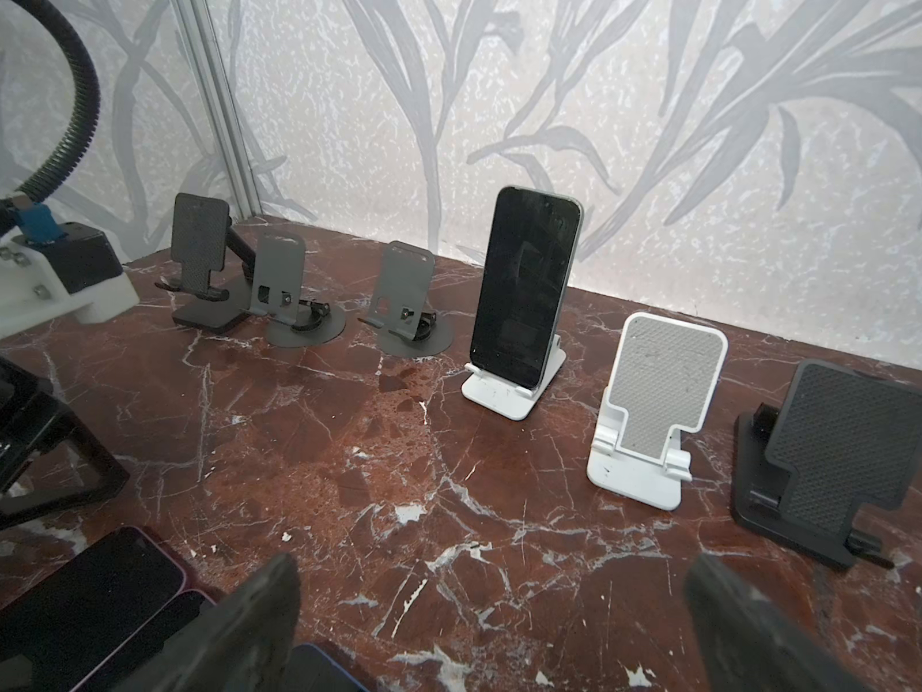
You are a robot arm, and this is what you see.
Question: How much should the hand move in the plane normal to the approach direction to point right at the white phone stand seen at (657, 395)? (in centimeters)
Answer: It's 11.7 cm to the right and 6.2 cm down in the gripper's frame.

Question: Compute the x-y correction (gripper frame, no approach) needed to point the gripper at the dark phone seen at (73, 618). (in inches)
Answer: The alignment correction needed for the dark phone seen at (73, 618) in the end effector's frame is 8.8 in to the left and 4.9 in down.

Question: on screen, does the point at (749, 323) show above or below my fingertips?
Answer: In the photo, the point at (749, 323) is above the fingertips.

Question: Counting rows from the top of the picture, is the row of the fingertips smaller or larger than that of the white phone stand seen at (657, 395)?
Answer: The row number is larger for the fingertips.

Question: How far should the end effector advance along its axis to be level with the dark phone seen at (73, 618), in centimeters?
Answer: I'd say 6.1 cm.

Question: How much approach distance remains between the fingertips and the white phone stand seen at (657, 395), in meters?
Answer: About 0.170 m.

